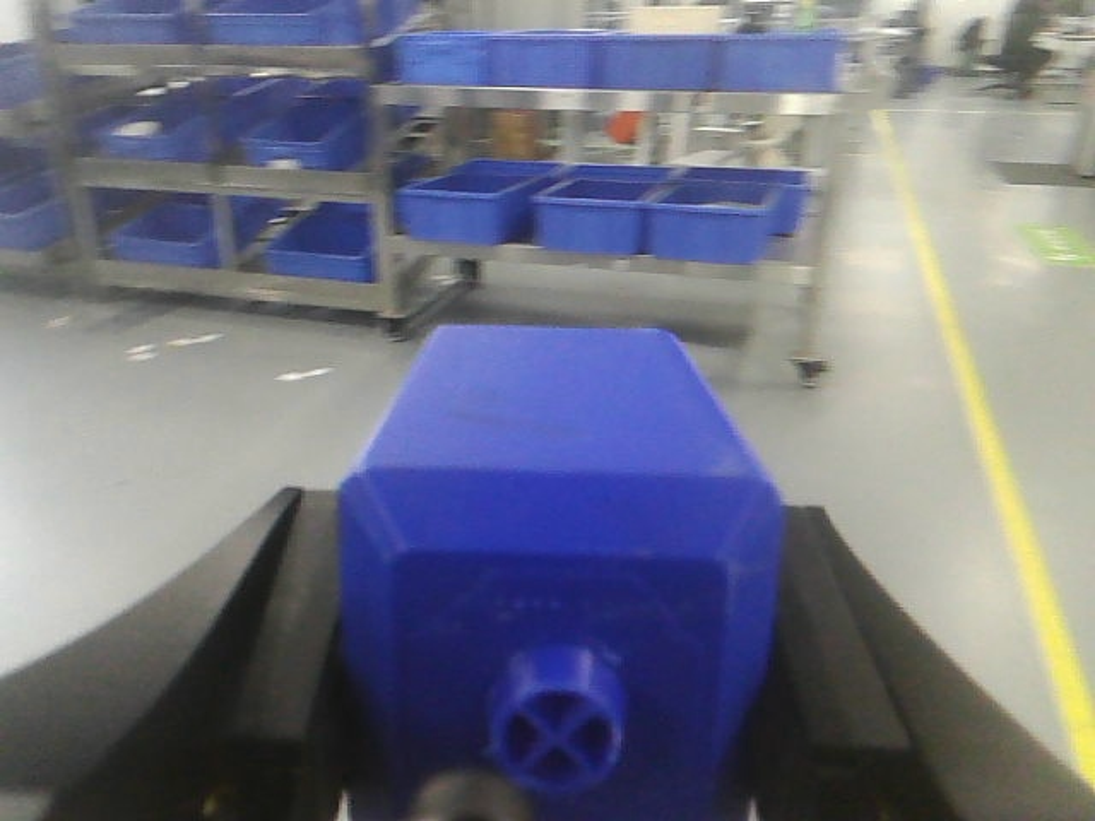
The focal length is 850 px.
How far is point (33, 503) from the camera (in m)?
2.052
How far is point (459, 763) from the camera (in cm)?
8.6
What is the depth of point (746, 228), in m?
2.305
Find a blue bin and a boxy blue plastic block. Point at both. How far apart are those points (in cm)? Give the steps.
Blue bin: at (702, 221), depth ≈ 235.0 cm
Boxy blue plastic block: at (560, 513), depth ≈ 8.1 cm
Difference across the image ≈ 64.3 cm
Depth difference = 235.0 - 8.1 = 226.9 cm
Straight-line distance = √(difference across the image² + depth difference²) = √(64.3² + 226.9²) = 235.8 cm
